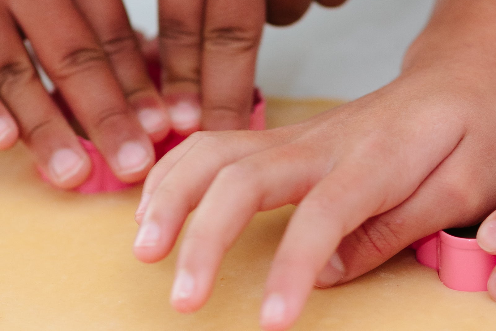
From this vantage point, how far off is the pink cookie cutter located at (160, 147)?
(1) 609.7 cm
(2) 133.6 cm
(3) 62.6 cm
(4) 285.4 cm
3
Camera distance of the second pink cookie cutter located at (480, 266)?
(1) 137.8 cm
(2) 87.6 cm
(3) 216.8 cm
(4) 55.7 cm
4
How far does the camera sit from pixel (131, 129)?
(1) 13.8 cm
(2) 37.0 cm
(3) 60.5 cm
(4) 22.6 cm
3
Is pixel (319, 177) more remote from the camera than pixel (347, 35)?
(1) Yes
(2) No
2
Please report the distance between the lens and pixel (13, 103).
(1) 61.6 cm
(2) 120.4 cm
1
